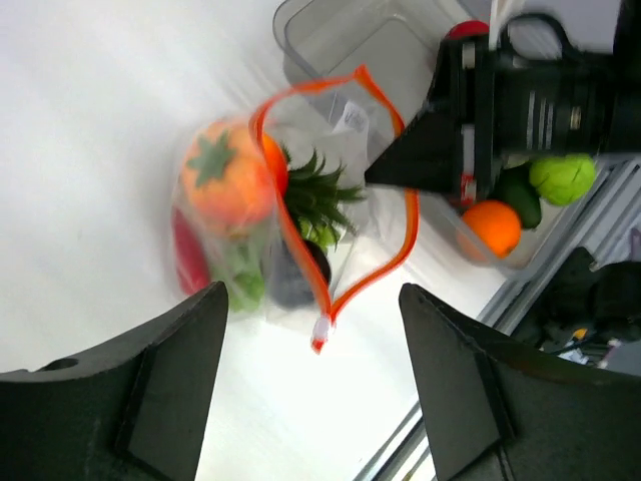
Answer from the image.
the orange tomato-like fruit at (x=225, y=180) distance (gripper tips):
6 inches
